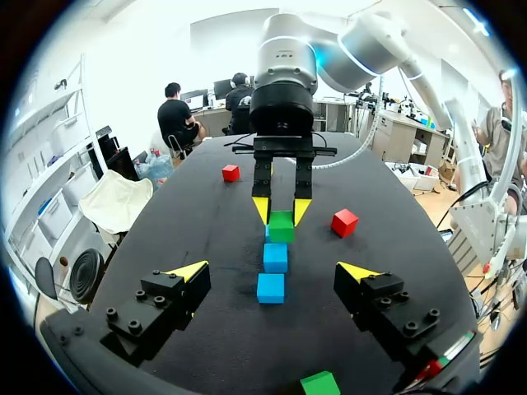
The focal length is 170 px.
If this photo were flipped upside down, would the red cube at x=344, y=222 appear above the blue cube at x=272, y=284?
No.
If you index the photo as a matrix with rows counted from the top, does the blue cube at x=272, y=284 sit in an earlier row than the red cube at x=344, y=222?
No.
